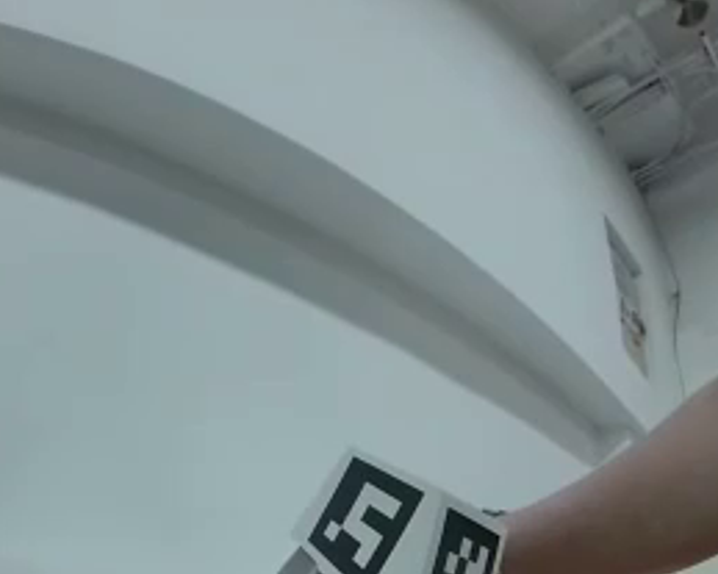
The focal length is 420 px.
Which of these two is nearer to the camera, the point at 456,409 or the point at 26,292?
the point at 26,292

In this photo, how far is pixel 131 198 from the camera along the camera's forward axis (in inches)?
26.09

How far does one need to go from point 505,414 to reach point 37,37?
4.236 ft

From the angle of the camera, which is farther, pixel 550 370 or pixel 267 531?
pixel 550 370

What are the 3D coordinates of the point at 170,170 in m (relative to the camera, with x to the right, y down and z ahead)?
(-0.322, -0.229, 0.735)

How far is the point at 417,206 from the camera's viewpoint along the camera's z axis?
864 mm

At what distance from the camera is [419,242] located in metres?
0.90

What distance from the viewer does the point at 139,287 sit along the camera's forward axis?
613 millimetres

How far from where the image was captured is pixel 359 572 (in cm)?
16.7

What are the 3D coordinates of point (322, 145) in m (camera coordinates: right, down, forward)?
(-0.051, -0.241, 0.755)

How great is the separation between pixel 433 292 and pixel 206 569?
0.77 m

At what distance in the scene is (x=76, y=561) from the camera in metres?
0.39

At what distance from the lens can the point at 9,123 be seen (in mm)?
565

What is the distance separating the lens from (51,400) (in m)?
0.46

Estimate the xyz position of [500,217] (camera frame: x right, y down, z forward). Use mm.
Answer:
(335, -167, 1094)

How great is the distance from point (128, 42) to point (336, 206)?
452 millimetres

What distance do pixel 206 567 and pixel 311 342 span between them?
44.5cm

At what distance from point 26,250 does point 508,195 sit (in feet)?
3.62

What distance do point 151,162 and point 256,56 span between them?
269 mm

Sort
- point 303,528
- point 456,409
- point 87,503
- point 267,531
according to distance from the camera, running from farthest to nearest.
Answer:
point 456,409 > point 267,531 > point 87,503 > point 303,528

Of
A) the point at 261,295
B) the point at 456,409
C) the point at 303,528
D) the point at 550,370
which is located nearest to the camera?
the point at 303,528

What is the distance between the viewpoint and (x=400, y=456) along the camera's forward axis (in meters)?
0.86

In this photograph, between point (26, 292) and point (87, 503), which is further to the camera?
point (26, 292)
